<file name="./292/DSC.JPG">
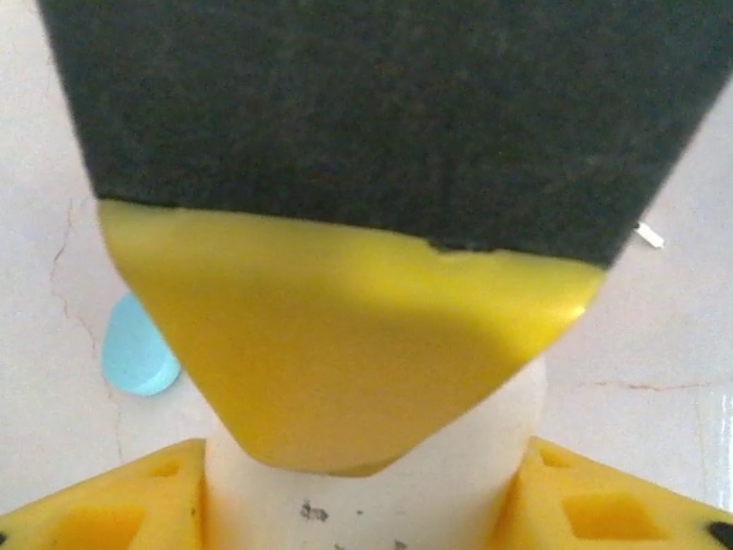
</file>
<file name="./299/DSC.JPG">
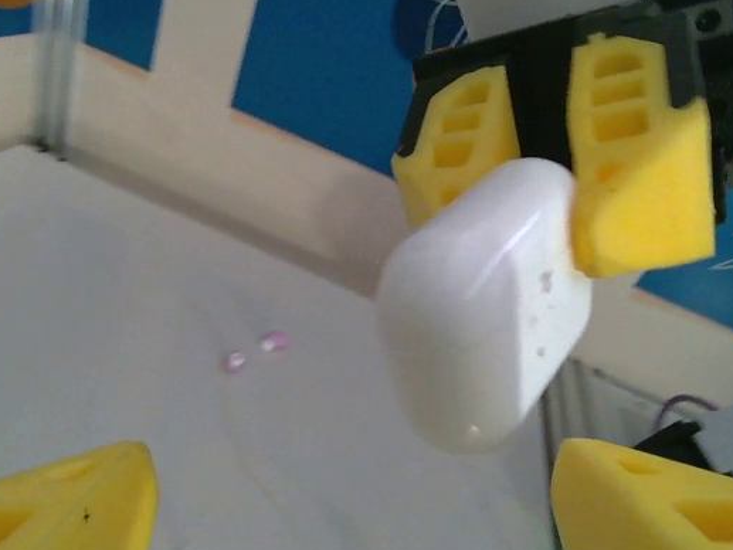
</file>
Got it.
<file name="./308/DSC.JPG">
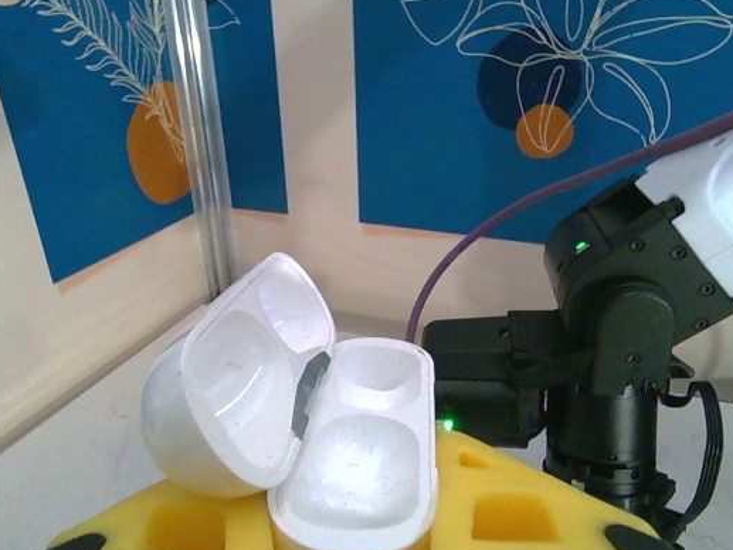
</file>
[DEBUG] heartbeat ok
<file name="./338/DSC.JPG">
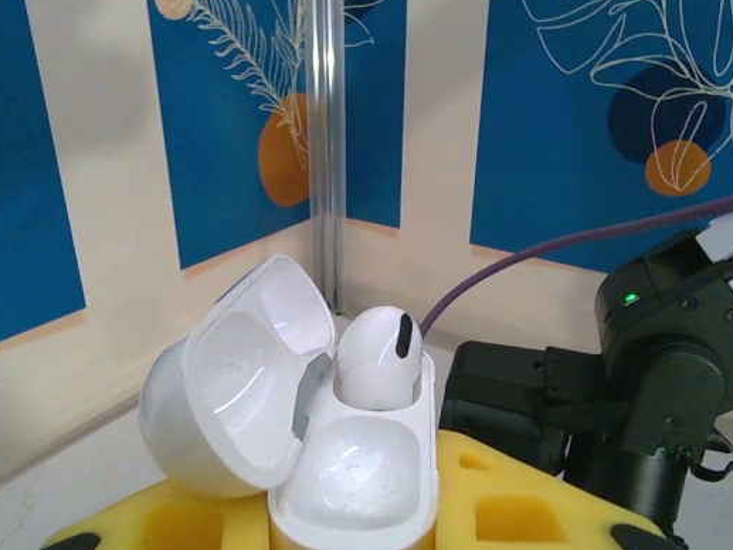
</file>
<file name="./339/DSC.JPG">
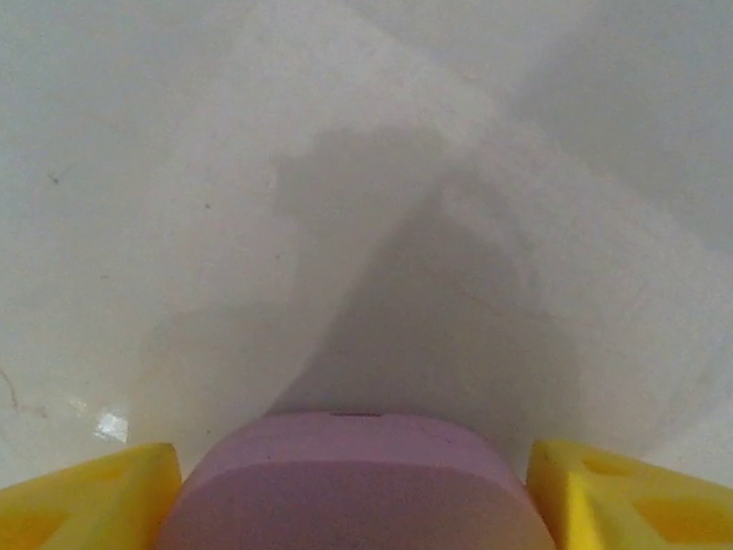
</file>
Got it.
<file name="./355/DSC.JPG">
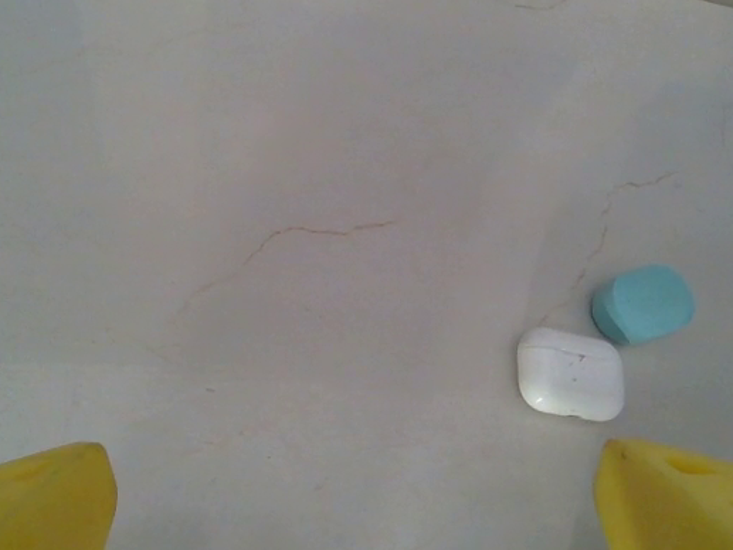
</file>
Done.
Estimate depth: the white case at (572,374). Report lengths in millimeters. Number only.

290

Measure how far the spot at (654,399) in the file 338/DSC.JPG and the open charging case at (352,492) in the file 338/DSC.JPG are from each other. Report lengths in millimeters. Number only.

214

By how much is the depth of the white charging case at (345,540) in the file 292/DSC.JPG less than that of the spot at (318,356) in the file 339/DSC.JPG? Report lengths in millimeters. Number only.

29

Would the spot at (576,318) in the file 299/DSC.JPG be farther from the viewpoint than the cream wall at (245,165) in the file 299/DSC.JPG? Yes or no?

no

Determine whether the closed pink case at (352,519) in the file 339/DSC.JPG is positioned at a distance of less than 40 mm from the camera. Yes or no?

no

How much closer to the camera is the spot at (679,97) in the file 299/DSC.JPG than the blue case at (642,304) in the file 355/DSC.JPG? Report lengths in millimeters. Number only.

205

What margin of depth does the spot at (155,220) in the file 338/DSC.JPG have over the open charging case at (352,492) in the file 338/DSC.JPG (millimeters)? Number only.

564

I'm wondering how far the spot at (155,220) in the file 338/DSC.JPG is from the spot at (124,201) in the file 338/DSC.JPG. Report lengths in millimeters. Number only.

46

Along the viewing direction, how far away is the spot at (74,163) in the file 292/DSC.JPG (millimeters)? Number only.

389

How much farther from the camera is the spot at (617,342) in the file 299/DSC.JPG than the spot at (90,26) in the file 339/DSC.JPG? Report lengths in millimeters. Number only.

632

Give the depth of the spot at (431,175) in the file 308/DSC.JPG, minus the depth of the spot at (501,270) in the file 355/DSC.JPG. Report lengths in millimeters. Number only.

364

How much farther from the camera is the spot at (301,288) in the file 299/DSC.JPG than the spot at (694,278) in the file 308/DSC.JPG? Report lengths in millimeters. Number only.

408

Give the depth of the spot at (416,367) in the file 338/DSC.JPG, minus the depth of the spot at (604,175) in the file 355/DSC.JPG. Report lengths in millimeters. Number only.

-299

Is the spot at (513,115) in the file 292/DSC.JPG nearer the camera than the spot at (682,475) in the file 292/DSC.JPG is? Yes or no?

yes

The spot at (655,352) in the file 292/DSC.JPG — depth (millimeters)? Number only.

286

